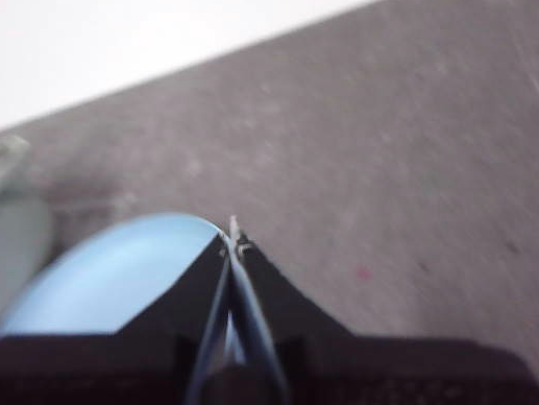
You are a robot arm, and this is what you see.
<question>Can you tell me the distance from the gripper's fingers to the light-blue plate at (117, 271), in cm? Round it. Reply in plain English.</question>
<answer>Around 29 cm to the light-blue plate.</answer>
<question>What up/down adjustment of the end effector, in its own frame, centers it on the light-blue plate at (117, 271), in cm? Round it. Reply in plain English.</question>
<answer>It's 16 cm down.</answer>
